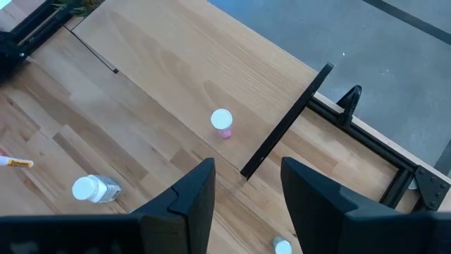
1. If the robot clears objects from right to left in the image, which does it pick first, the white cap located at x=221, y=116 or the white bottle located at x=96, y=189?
The white cap.
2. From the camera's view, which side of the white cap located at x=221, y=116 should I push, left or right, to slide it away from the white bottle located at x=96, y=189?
Left.
